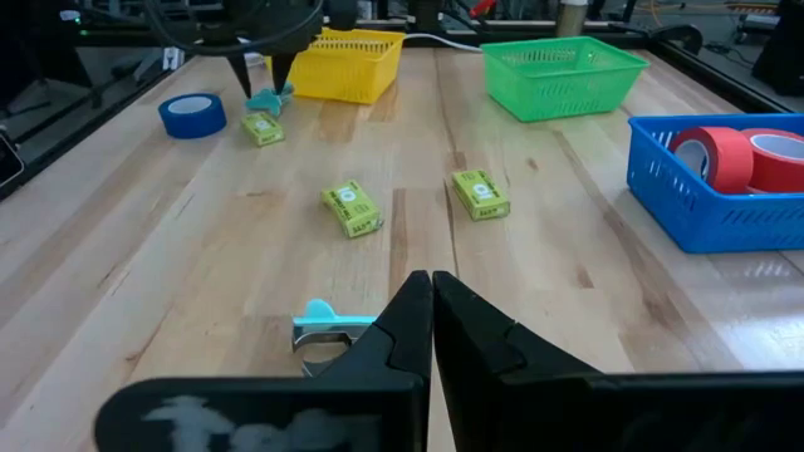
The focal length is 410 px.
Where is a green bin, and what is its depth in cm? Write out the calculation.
Location: (565, 75)
Opposite edges: (487, 85), (643, 69)
Size in the image = sqrt((643 - 487)**2 + (85 - 69)**2) = 157 px
True size ~ 16.4 cm
Depth = focal length * true size / size in the image = 410 * 16.4 / 157 = 42.8 cm
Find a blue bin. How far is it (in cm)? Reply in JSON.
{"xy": [704, 207], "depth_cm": 25.3}
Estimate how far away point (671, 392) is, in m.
0.035
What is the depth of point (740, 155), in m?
0.282
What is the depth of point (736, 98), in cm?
48.4
